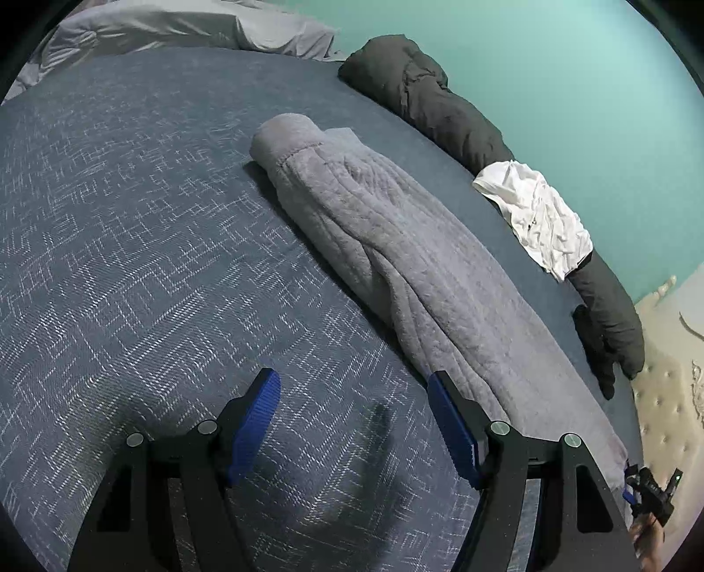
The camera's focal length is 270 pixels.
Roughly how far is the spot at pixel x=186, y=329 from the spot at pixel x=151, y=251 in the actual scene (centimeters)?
5.0
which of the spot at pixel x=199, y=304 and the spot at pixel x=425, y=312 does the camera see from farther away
spot at pixel x=425, y=312
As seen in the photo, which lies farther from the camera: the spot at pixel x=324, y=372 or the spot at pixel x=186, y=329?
spot at pixel x=324, y=372
